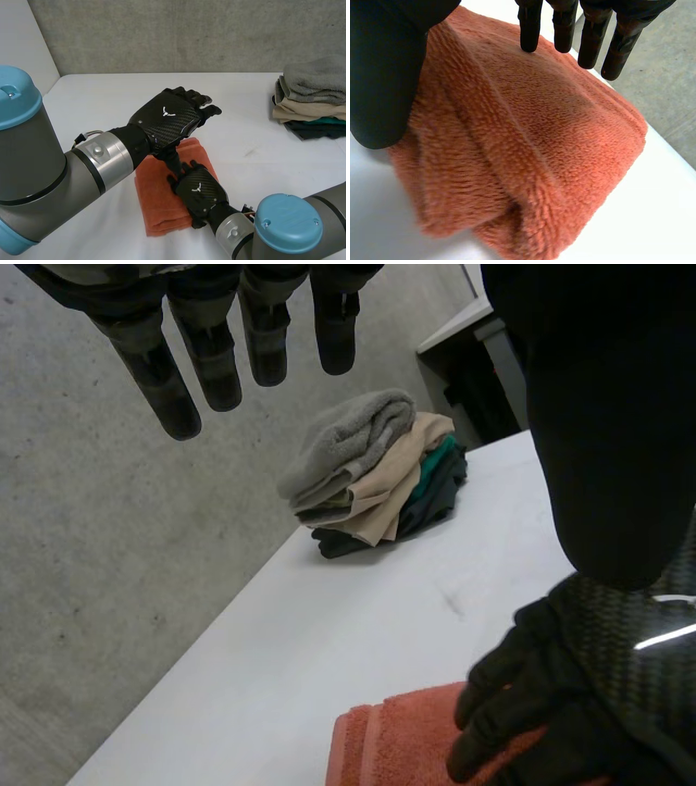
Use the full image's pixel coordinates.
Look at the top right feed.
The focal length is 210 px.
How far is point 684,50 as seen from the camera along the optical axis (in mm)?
622

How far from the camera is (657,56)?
67.1 cm

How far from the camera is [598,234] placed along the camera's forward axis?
0.15m

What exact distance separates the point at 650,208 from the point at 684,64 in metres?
0.59

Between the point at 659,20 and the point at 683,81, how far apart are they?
21.6 centimetres

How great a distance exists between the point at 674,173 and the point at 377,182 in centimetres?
46.7

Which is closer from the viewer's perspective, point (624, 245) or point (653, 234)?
point (624, 245)

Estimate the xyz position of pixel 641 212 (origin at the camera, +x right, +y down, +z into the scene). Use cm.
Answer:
(11.8, 8.2, 20.6)

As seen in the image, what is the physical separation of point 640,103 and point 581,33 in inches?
15.42

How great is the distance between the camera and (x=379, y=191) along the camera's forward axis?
0.298ft

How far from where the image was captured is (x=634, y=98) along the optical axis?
2.328ft

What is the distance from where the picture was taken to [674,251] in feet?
0.62

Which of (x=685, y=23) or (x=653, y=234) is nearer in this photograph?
(x=653, y=234)

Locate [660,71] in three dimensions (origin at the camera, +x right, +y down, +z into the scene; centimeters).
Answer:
(43.6, -17.9, 66.3)

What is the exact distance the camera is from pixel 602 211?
0.552 feet

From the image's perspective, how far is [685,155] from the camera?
598 mm

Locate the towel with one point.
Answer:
(529, 146)

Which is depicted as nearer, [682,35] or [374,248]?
[374,248]
